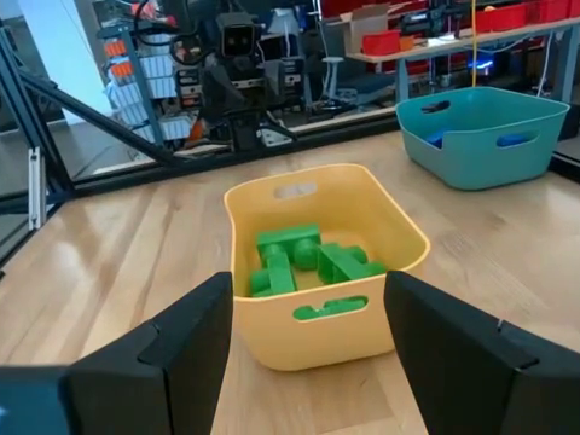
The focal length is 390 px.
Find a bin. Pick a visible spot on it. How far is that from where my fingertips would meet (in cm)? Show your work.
Where the fingertips would meet: at (308, 286), depth ≈ 10.9 cm
Bin: at (458, 115), depth ≈ 57.9 cm
Forward = object depth - fingertip depth = 57.9 - 10.9 = 47.0 cm
Right of the fingertips ≈ 27.0 cm
Down from the fingertips ≈ -17.5 cm
Distance = √(forward² + right² + down²) = √(47.0² + 27.0² + (-17.5)²) = 57.0 cm
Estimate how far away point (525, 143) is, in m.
0.41
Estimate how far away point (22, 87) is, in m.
0.63
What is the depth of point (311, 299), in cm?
22.1
